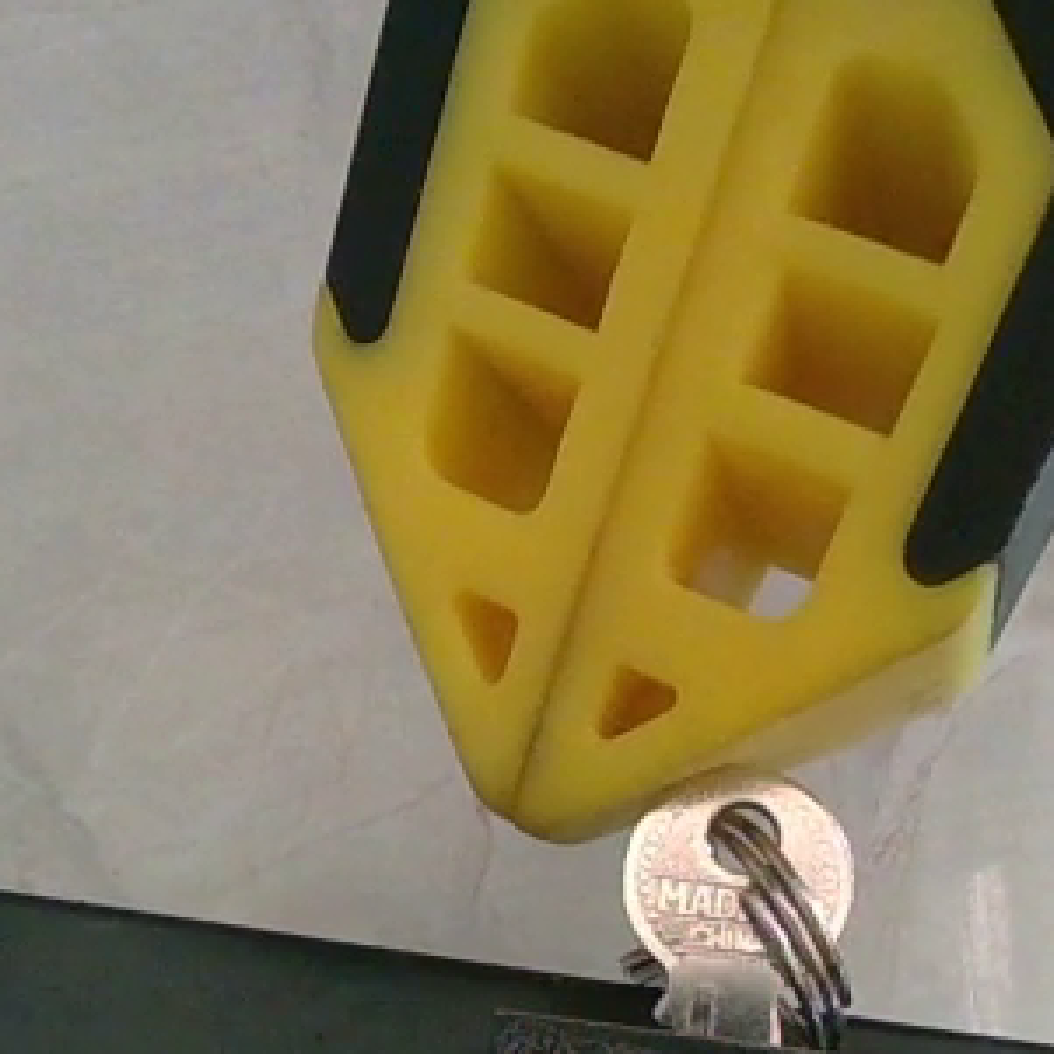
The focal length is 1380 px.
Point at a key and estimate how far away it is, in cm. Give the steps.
Pixel: (737, 870)
Endpoints: (626, 902), (850, 913)
Span in the image = sqrt((850 - 626)^2 + (913 - 902)^2) = 224 px
Physical span: about 1.6 cm
Depth = focal length * physical span / span in the image = 1380 * 1.6 / 224 = 9.9 cm
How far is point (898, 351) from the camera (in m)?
0.089
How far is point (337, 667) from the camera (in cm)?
30.7
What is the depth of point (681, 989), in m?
0.096
